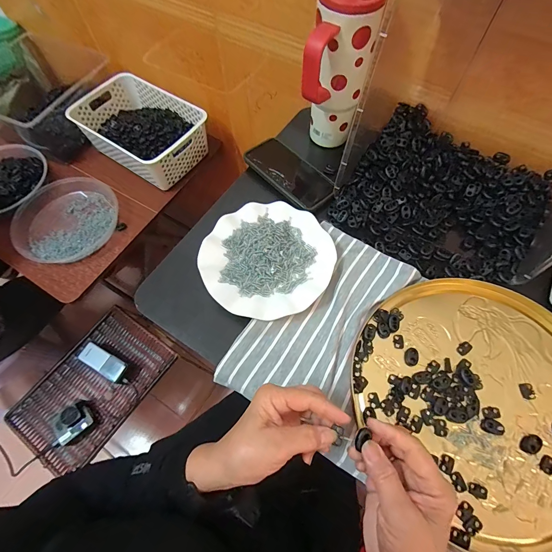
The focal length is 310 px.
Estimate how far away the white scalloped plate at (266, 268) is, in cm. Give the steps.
Edges: (197, 260), (337, 260)
Actual span ≈ 20.0 cm
Span in the image = 337 - 197 = 140 px
Distance = focal length · actual span / span in the image = 310 · 20.0 / 140 = 44.3 cm
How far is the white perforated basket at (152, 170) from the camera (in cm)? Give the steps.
Edges: (88, 92), (200, 161)
Actual span ≈ 33.7 cm
Span in the image = √((200 - 88)² + (161 - 92)²) = 132 px
Distance = focal length · actual span / span in the image = 310 · 33.7 / 132 = 79.1 cm
